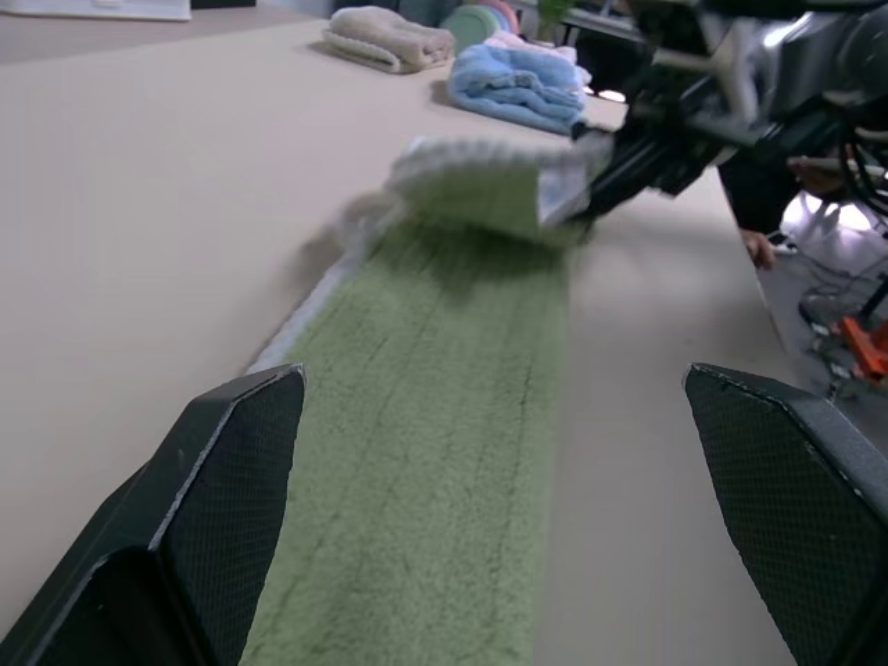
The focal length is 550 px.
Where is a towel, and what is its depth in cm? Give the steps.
Pixel: (529, 89)
Endpoints: (453, 68), (583, 101)
Span in pixels = sqrt((583 - 453)^2 + (101 - 68)^2) = 134 px
True span ≈ 14.2 cm
Distance from the camera = focal length * true span / span in pixels = 550 * 14.2 / 134 = 58.3 cm
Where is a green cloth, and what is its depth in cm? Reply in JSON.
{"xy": [408, 558], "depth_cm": 15.3}
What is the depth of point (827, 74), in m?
0.31
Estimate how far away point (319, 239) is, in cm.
28.5
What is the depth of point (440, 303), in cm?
25.8
